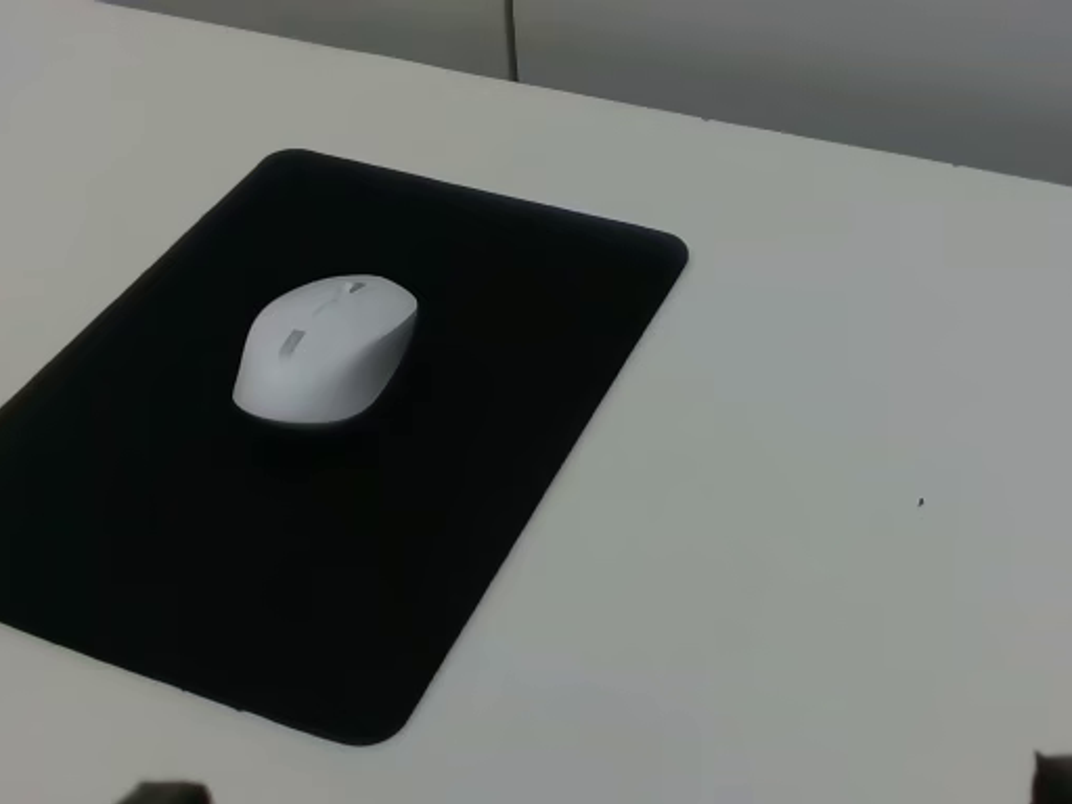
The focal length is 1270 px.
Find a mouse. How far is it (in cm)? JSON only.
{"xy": [325, 348], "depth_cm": 53.0}
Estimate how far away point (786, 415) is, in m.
0.537
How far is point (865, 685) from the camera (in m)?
0.450
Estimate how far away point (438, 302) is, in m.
0.589
